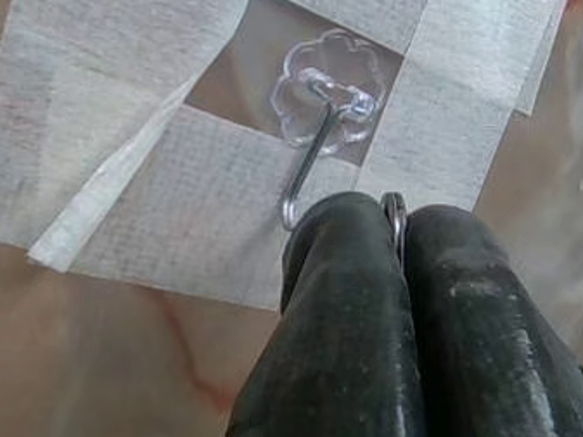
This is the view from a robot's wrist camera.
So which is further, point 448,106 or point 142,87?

Point 448,106

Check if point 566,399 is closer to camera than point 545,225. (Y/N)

Y

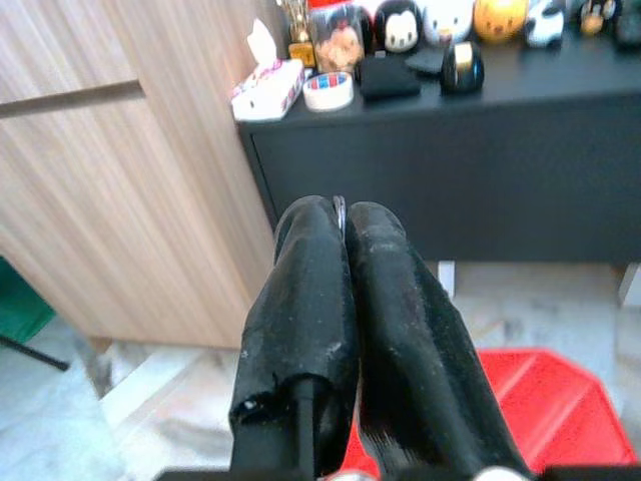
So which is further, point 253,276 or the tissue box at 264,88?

Point 253,276

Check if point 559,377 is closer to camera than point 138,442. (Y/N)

Y

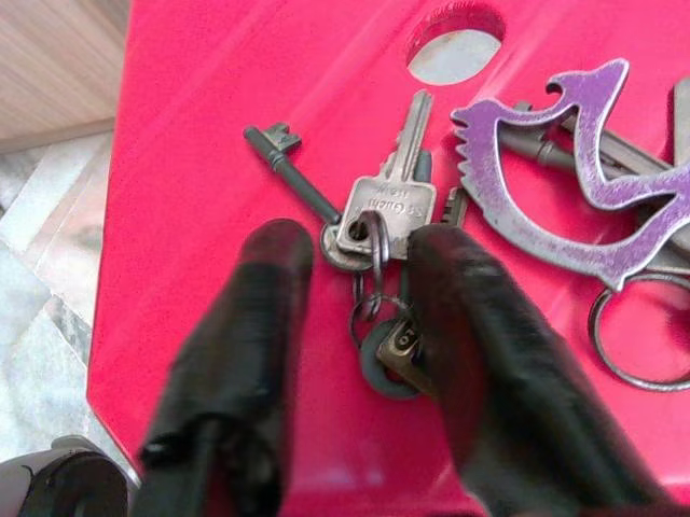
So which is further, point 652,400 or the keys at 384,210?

The keys at 384,210

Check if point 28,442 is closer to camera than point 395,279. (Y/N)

N

